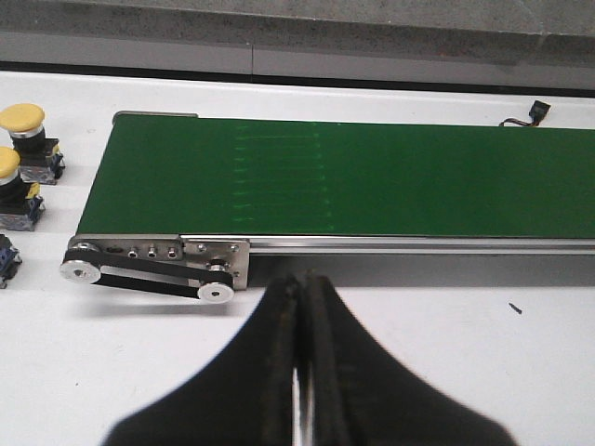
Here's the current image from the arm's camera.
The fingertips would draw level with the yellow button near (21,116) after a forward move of 32 cm.
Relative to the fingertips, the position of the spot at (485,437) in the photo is lower.
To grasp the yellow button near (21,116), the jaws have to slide left.
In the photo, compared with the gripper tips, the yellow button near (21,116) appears higher.
